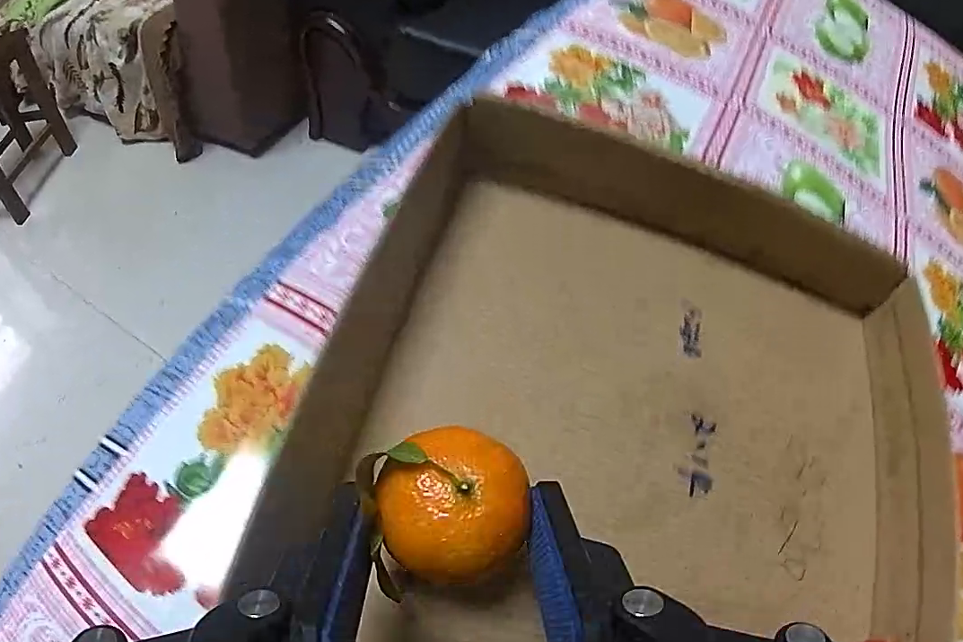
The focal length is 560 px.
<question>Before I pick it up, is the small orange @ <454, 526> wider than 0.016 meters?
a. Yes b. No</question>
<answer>a. Yes</answer>
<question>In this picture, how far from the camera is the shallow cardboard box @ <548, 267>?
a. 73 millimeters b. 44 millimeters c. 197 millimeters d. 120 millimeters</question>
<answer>c. 197 millimeters</answer>
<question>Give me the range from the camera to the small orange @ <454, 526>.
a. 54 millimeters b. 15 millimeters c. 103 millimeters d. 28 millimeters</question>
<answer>c. 103 millimeters</answer>
